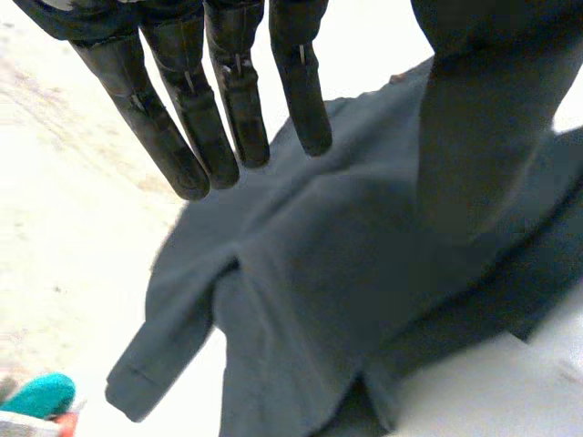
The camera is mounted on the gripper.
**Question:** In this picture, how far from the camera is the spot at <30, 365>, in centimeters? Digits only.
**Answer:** 59.3

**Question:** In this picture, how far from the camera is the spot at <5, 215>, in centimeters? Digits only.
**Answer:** 57.1

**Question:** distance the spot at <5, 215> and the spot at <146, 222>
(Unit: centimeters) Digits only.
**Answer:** 21.4

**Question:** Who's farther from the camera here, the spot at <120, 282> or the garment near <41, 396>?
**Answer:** spot at <120, 282>

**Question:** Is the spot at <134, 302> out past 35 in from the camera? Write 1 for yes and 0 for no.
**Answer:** 0

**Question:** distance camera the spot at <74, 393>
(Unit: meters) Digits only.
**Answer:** 0.384

